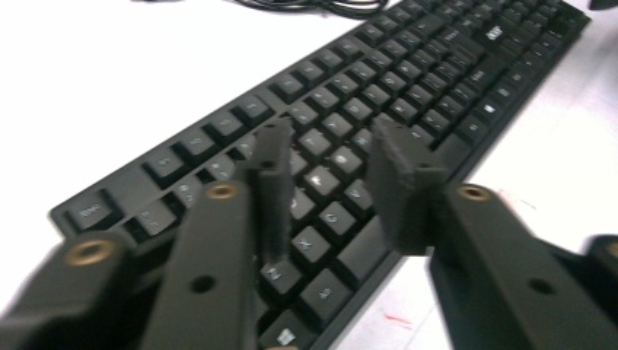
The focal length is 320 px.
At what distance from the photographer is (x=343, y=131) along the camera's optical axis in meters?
0.179

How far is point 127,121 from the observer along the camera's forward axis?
0.623 ft

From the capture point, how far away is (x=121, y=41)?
225mm

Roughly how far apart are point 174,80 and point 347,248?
0.525 ft

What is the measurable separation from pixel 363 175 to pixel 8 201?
0.180 metres

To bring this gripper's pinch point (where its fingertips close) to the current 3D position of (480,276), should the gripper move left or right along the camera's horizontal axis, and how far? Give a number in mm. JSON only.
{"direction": "right", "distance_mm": 27}

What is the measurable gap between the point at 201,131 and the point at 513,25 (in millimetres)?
277

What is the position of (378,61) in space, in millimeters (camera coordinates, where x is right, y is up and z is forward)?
(47, 77, 214)

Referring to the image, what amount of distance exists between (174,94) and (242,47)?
2.61 inches

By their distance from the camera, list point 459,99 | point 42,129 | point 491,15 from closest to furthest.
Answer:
point 42,129
point 459,99
point 491,15

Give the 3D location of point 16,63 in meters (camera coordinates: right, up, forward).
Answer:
(-0.188, 0.072, 0.203)

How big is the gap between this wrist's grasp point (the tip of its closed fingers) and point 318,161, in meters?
0.063

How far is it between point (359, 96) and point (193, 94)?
10.8 cm

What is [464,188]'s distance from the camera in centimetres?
7.9

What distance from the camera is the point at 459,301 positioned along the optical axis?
0.067 m

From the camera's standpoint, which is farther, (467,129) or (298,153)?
(467,129)

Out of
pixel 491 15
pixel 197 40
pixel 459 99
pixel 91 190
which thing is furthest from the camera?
pixel 491 15

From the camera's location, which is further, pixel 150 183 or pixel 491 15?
pixel 491 15

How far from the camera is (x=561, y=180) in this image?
0.690ft

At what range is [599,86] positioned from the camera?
10.60 inches

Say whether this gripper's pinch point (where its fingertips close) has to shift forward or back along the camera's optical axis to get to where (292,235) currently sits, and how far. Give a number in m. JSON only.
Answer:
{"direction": "forward", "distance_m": 0.041}

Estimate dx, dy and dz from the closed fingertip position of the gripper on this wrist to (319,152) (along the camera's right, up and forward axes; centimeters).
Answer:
(0.1, 0.7, 6.2)

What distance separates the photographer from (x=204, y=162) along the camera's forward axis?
16.3 cm

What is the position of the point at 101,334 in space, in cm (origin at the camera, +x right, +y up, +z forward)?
(-3.4, -2.6, 5.2)

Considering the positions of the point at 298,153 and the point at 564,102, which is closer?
the point at 298,153

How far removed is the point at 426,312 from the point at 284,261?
0.248 feet

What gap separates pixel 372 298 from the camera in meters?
0.155
